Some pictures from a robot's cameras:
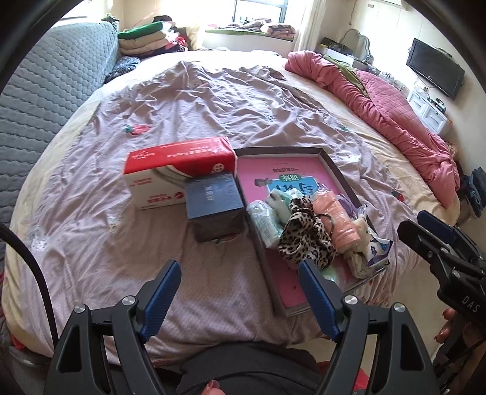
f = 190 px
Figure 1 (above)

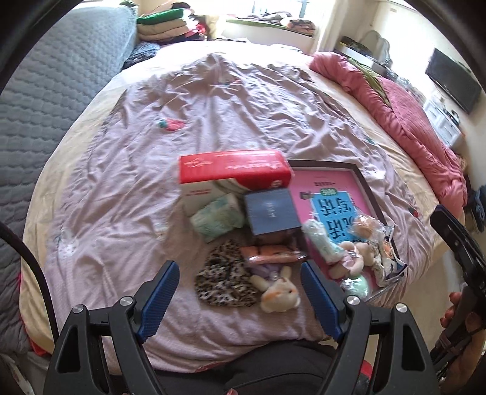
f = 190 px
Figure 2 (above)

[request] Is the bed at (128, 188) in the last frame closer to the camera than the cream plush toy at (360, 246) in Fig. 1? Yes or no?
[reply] No
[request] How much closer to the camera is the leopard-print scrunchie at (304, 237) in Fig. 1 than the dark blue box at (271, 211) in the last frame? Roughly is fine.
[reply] 0.06 metres
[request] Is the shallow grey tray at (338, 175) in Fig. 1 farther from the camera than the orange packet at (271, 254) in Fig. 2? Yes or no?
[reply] Yes
